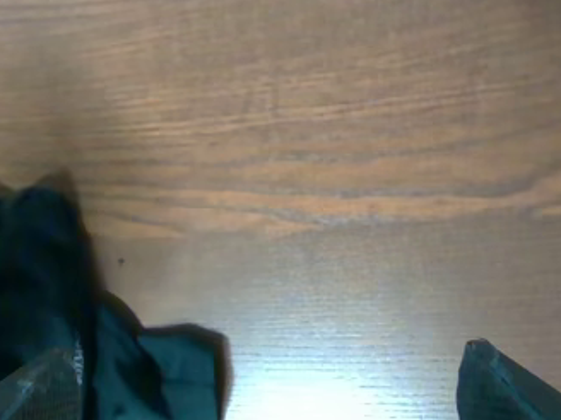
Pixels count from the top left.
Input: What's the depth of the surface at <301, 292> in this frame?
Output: about 39.9 centimeters
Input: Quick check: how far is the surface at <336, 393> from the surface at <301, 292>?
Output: about 7.2 centimeters
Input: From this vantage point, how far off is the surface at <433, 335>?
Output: about 37.5 centimeters
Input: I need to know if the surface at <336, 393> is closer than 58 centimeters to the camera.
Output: yes
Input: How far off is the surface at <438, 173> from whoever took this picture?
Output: about 37.9 centimeters
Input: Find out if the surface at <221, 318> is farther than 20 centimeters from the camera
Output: yes
